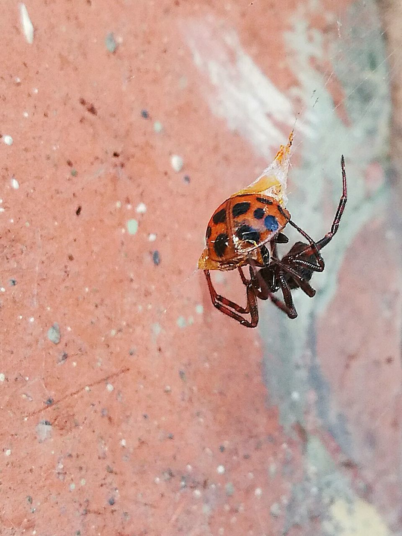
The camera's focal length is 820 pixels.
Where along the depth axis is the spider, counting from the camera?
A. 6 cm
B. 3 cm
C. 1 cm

A. 6 cm

